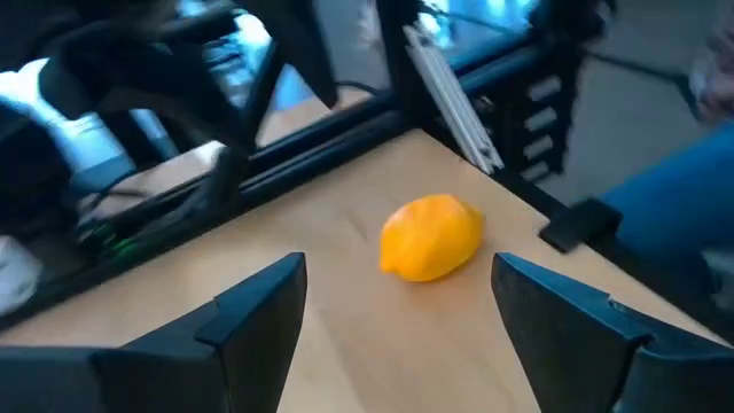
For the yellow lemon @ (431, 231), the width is 7 centimeters.
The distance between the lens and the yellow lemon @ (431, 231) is 24 centimeters.
